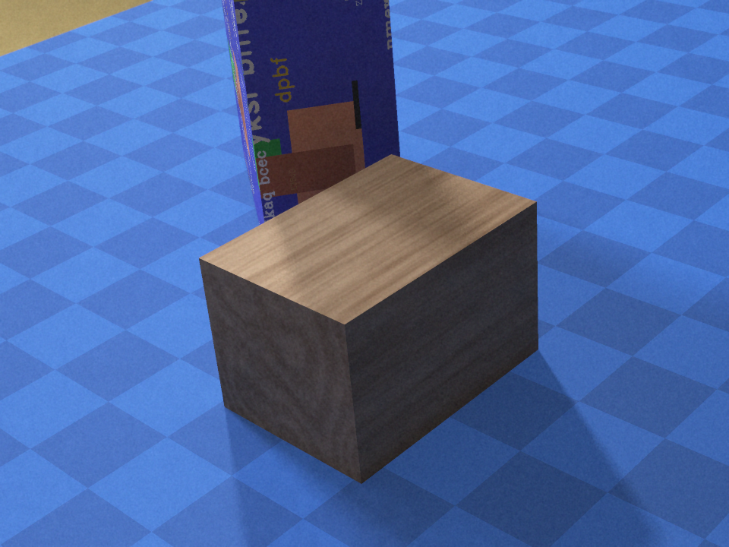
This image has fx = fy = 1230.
**Depth reading at the block @ (373, 310), in cm? Leave out the unit.**
24.7

**Depth reading at pixel (233, 225), in cm? Leave out the unit.**
36.8

**Depth reading at pixel (657, 1), in cm? Leave out the unit.**
50.6

**Depth reading at pixel (239, 338), in cm? Leave out the unit.**
27.1

**Depth reading at pixel (318, 305), in cm? Leave out the unit.**
24.8

**Depth reading at pixel (547, 250), in cm? Leave out the unit.**
34.0

**What's the distance between the block @ (373, 310) and pixel (657, 1), in cm? Leave out the unit.**
30.9

**What is the direct line distance between pixel (233, 225) and pixel (239, 338), in cm? Leave out the unit.**
10.1

